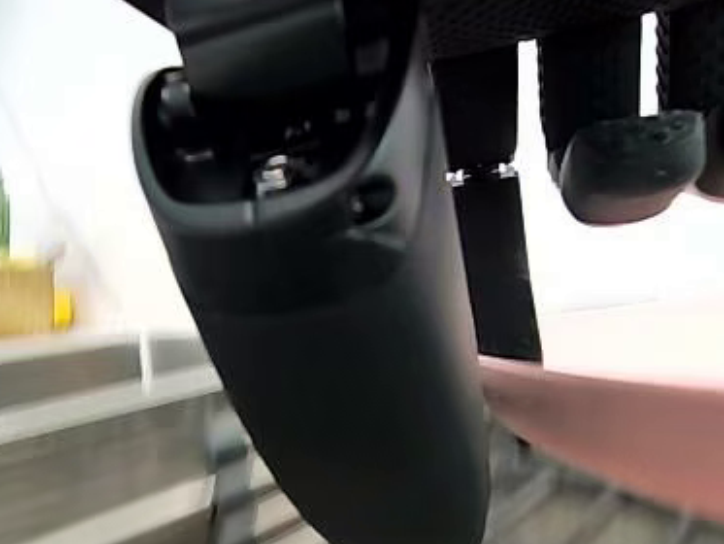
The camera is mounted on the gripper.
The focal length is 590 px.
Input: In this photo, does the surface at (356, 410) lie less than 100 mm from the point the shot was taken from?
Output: yes
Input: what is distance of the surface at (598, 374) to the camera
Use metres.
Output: 0.102 m
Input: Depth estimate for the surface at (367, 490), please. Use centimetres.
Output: 7.1 cm
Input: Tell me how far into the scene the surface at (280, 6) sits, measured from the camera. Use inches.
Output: 2.0 in
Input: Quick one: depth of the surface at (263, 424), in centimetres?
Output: 6.5 cm
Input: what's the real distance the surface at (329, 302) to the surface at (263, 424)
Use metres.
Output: 0.019 m
